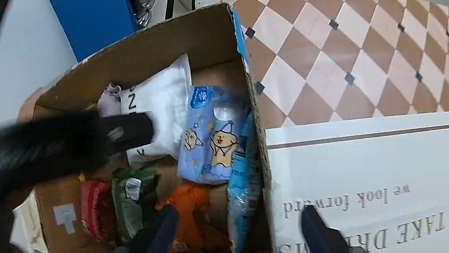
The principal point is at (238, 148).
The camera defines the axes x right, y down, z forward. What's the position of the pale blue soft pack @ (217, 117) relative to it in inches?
(-0.9, -1.4, 8.8)
